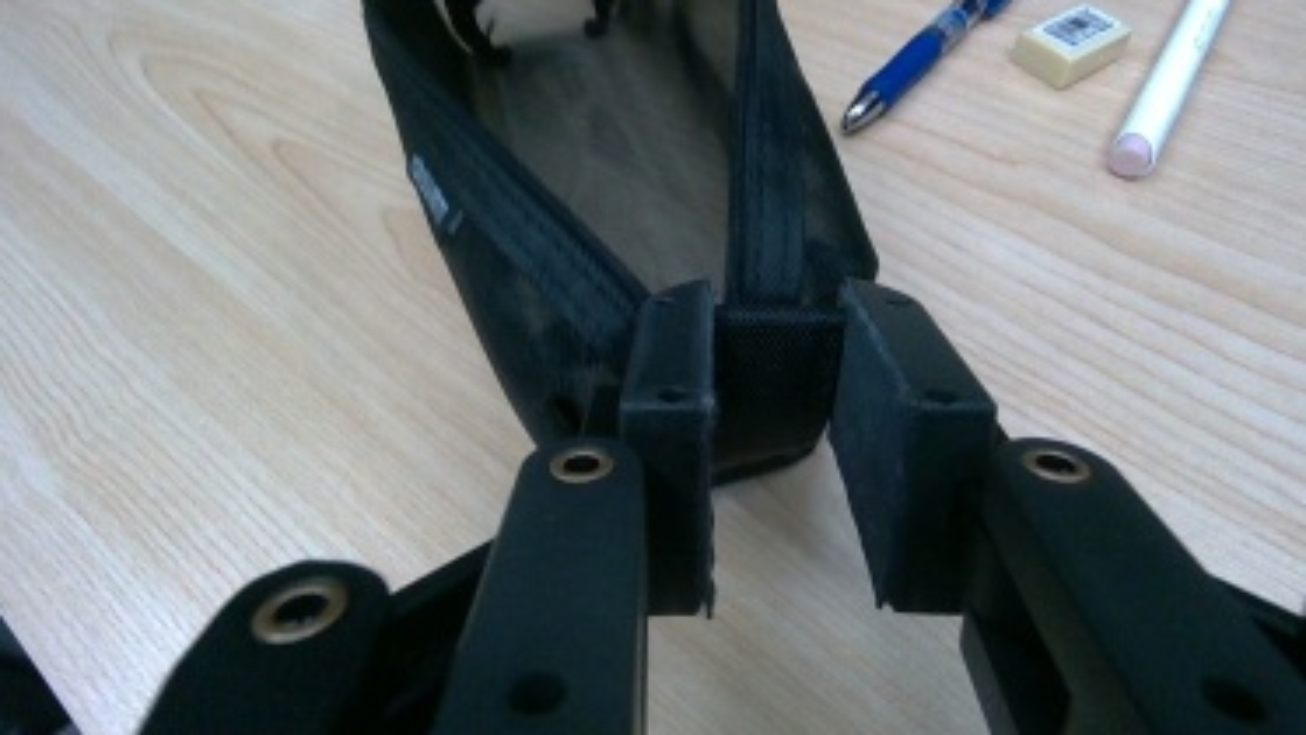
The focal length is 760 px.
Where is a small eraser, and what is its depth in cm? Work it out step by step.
Pixel: (1069, 43)
Endpoints: (1023, 69), (1117, 22)
Size in the image = √((1117 - 1023)² + (69 - 22)²) = 105 px
Actual size ≈ 3.5 cm
Depth = focal length × actual size / size in the image = 760 × 3.5 / 105 = 25.3 cm
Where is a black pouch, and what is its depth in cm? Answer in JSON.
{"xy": [624, 166], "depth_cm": 23.8}
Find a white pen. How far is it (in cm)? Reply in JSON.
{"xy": [1160, 96], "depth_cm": 23.6}
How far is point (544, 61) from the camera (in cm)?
27.2
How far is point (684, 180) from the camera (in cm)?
23.5
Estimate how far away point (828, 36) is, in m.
0.283
